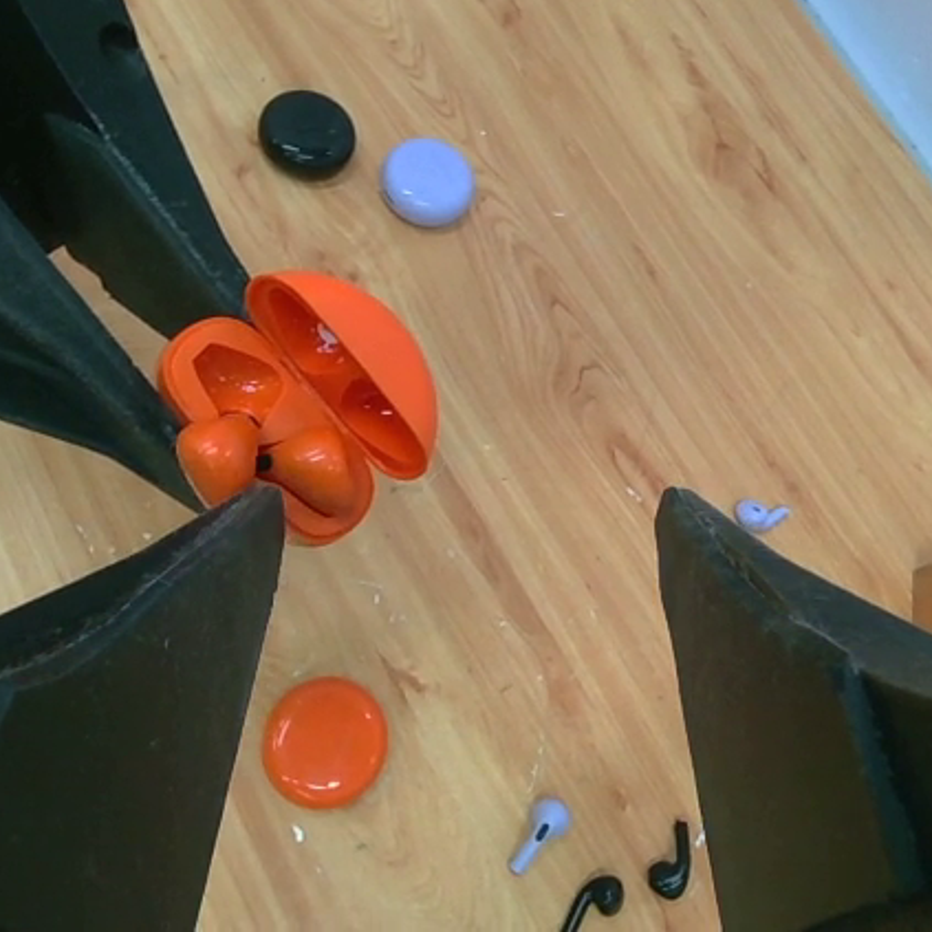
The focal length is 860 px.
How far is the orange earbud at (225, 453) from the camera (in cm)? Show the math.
Real size ≈ 1.3 cm
Edge pixels: (185, 473), (256, 438)
Apparent size = √((256 - 185)² + (473 - 438)²) = 79 px
Distance from the camera = focal length × real size / apparent size = 860 × 1.3 / 79 = 14.2 cm
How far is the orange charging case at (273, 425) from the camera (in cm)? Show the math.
Real size ≈ 4.6 cm
Edge pixels: (194, 484), (405, 328)
Apparent size = √((405 - 194)² + (484 - 328)²) = 262 px
Distance from the camera = focal length × real size / apparent size = 860 × 4.6 / 262 = 15.1 cm
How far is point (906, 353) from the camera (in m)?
0.545
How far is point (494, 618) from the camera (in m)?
0.393
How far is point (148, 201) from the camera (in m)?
0.159
